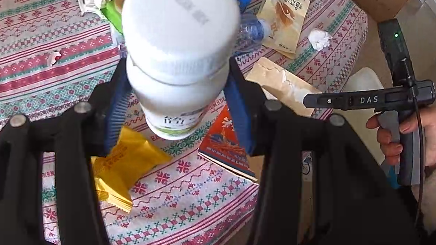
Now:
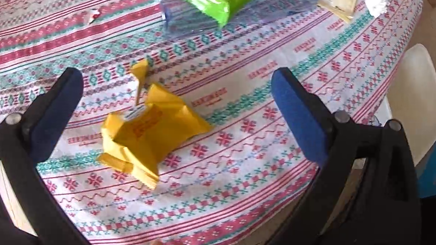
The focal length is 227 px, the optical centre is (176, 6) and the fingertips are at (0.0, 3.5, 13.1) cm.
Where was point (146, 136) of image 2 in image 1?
[115, 168]
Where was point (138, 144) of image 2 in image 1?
[109, 175]
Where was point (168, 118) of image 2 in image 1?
[132, 151]
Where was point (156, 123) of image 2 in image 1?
[122, 157]
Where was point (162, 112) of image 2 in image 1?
[127, 147]
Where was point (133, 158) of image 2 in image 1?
[107, 188]
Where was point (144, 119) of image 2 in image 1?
[112, 154]
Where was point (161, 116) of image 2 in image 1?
[126, 150]
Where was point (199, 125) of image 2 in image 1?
[160, 156]
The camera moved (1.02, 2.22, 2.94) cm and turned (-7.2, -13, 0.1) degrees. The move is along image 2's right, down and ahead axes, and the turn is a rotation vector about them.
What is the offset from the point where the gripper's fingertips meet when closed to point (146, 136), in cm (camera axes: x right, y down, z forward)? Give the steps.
In image 1: (115, 168)
Lens distortion: too large to triangulate
Depth ≈ 18.0 cm
Right of the camera ≈ -2.7 cm
Down from the camera ≈ 11.8 cm
Offset = (right, down, depth) − fingertips = (-2.7, 11.8, 18.0) − (0.0, 3.5, 13.1) = (-2.7, 8.3, 4.9) cm
Would closing now pinch that exact spot? no
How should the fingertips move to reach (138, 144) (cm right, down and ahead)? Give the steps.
In image 1: (109, 175)
Lens distortion: too large to triangulate
Depth ≈ 16.6 cm
Right of the camera ≈ -3.2 cm
Down from the camera ≈ 11.8 cm
Offset = (right, down, depth) − fingertips = (-3.2, 11.8, 16.6) − (0.0, 3.5, 13.1) = (-3.2, 8.3, 3.5) cm
Would closing now pinch that exact spot? no
